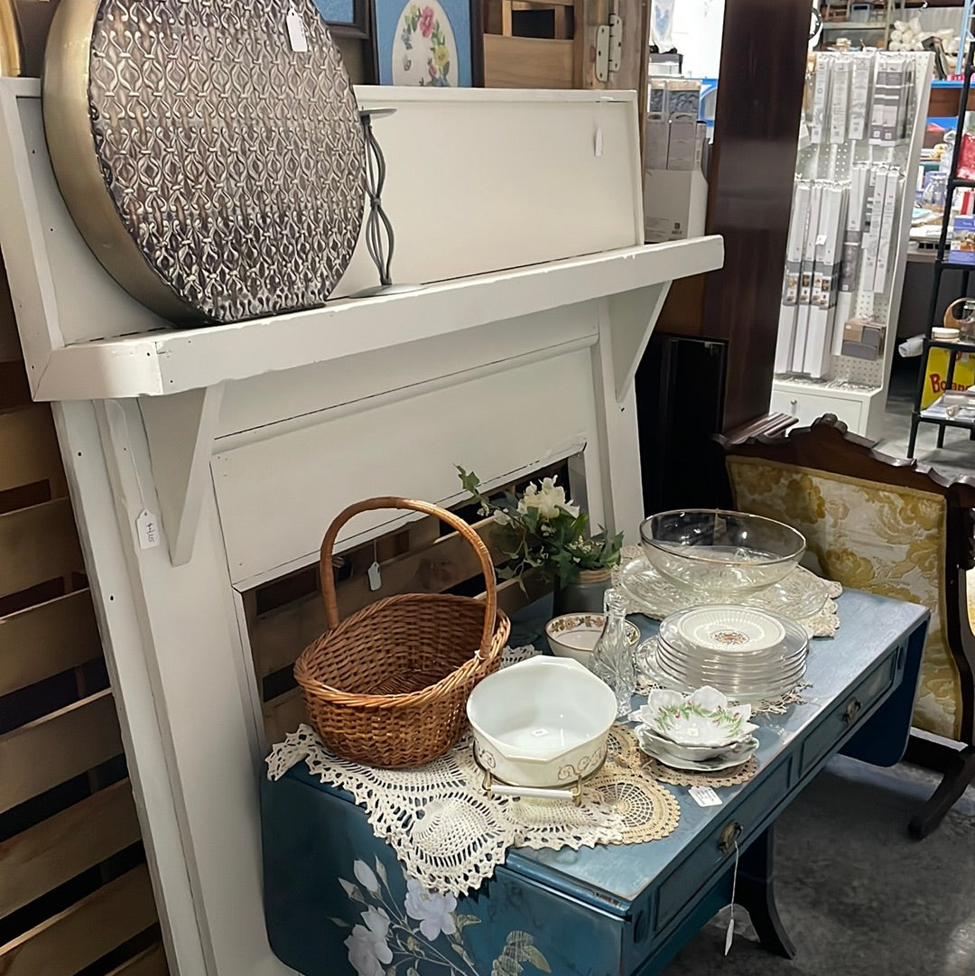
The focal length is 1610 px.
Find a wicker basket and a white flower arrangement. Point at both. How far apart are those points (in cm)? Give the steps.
Wicker basket: at (400, 660), depth ≈ 236.2 cm
White flower arrangement: at (544, 532), depth ≈ 254.9 cm
Gap in the image plane ≈ 28.5 cm
Depth gap = 254.9 - 236.2 = 18.7 cm
Straight-line distance = √(gap in the image plane² + depth gap²) = √(28.5² + 18.7²) = 34.1 cm
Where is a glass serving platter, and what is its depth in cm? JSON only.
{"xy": [675, 599], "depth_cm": 264.3}
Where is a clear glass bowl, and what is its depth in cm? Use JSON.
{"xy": [720, 550], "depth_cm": 281.4}
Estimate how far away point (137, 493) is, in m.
2.059
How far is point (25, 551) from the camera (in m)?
2.059
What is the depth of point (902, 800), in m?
3.131
